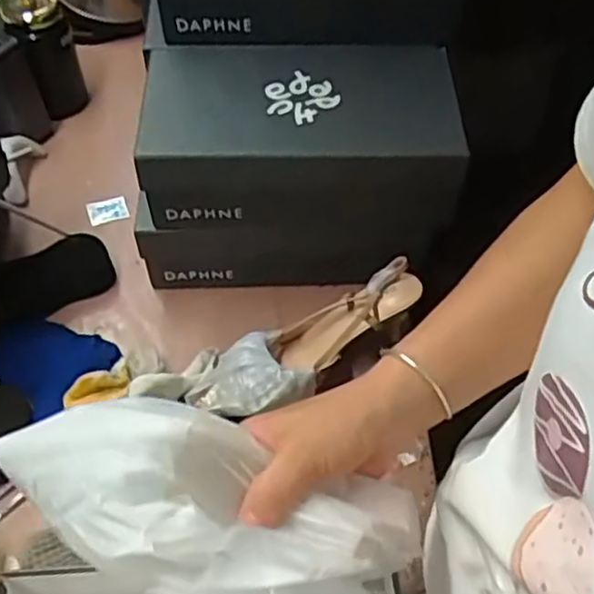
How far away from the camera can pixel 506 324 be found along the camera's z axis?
0.426 meters

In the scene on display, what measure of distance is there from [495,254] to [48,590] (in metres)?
0.440

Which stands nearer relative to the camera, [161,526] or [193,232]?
[161,526]

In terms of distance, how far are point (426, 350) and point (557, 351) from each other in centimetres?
12.3

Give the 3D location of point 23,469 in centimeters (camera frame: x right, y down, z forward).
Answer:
(-15.4, 9.7, 40.1)

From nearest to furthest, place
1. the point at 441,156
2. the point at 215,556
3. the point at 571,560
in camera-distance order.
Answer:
the point at 571,560 < the point at 215,556 < the point at 441,156

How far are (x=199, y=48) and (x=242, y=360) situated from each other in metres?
0.323

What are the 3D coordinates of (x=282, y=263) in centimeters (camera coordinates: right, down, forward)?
(-1.5, -3.4, 75.9)

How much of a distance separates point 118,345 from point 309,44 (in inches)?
14.14

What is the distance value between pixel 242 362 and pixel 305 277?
0.160 metres

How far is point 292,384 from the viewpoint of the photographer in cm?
65.4

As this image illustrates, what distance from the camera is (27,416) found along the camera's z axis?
66.8 cm

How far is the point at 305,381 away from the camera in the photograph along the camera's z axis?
660mm

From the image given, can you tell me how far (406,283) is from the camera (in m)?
0.705

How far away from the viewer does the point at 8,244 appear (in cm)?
75.7

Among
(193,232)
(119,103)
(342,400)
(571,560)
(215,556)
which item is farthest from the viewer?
(119,103)

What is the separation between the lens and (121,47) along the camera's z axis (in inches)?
40.85

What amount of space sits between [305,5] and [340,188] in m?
0.194

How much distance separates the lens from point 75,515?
0.379 m

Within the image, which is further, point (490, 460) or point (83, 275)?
point (83, 275)

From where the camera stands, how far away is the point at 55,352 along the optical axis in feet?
2.341

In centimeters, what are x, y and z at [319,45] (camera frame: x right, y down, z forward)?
(2.3, -25.0, 73.6)

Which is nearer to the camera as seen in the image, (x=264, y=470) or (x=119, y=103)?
(x=264, y=470)
